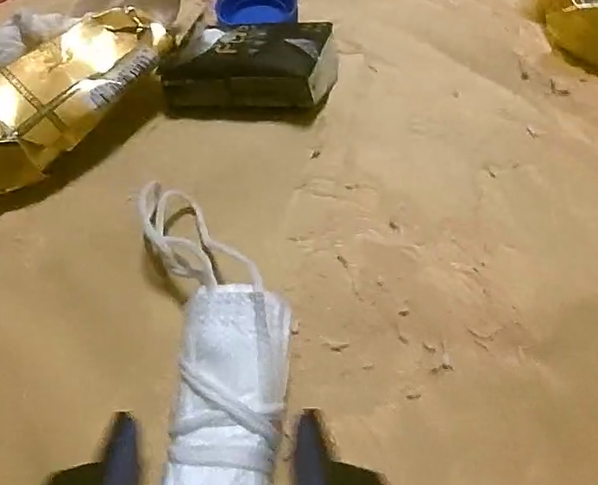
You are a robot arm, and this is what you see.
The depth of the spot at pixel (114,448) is 9.6 cm.
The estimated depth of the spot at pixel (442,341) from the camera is 13.7 cm.
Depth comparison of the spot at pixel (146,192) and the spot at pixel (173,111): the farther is the spot at pixel (173,111).
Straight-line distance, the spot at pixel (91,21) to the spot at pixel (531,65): 19.1 cm.
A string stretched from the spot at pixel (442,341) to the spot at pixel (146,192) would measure 10.3 cm.
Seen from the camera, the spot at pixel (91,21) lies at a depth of 19.0 cm.
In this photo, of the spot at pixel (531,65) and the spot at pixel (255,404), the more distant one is the spot at pixel (531,65).
